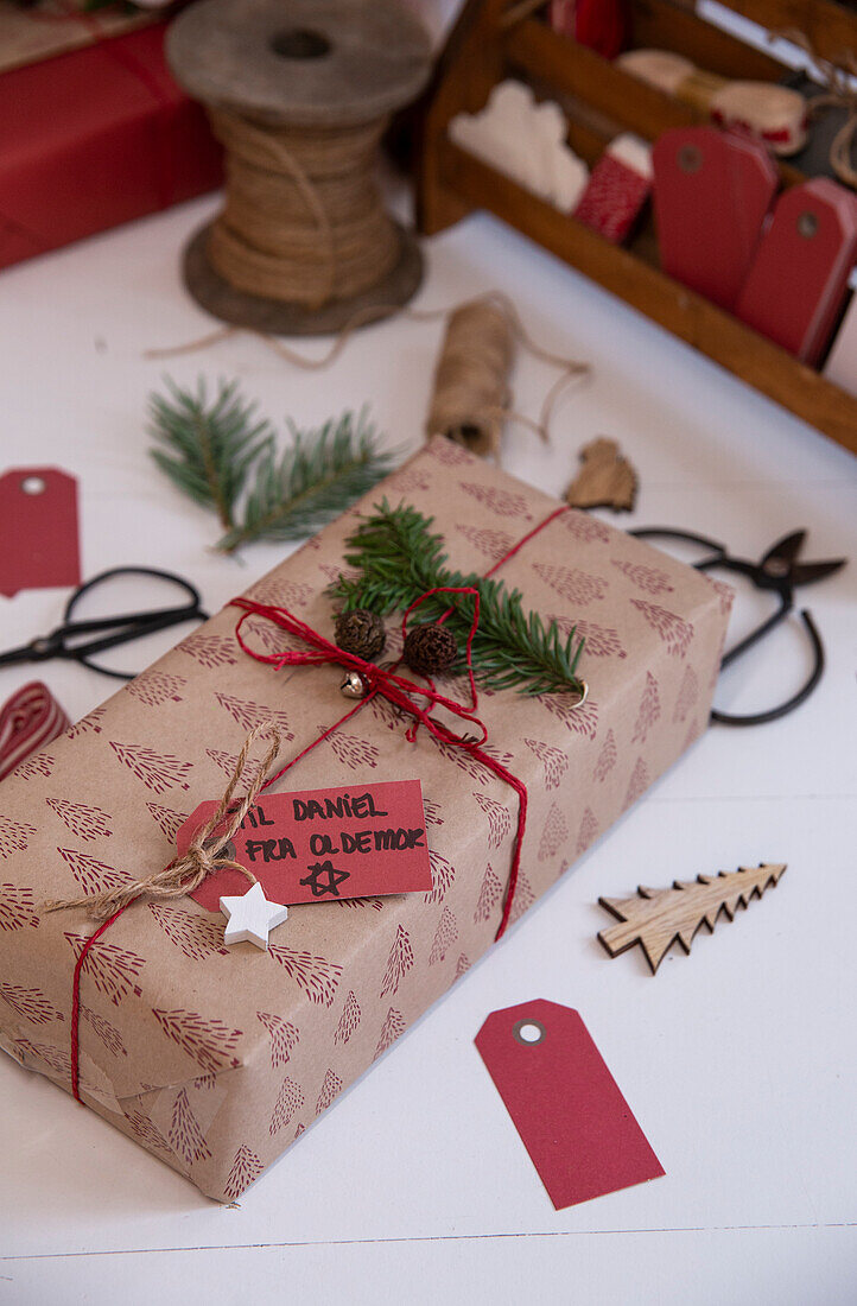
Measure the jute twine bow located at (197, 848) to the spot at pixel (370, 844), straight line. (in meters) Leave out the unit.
0.059
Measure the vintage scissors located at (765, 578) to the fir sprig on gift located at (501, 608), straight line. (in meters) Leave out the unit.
0.184
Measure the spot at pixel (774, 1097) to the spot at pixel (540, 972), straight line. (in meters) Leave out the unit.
0.096
